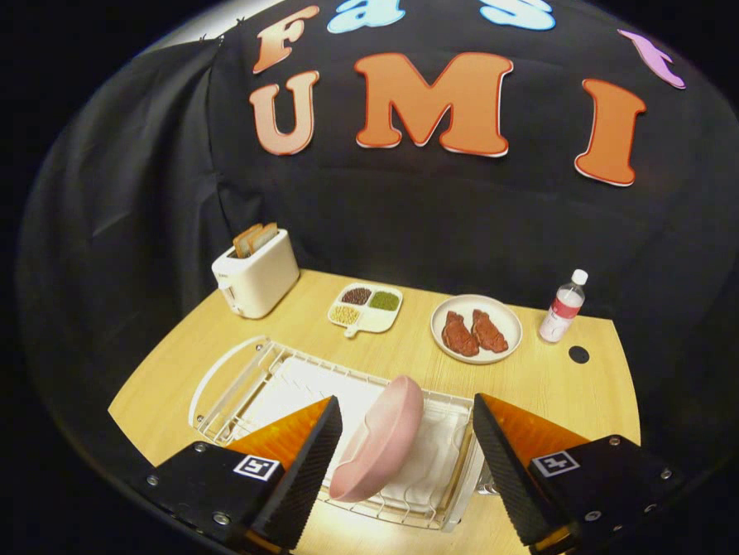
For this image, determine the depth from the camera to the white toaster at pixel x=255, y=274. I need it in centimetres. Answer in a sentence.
The white toaster at pixel x=255, y=274 has a depth from the camera of 56.3 cm.
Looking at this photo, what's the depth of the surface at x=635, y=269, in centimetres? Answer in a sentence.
The camera is separated from the surface at x=635, y=269 by 41.8 cm.
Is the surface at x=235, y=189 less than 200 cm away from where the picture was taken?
yep
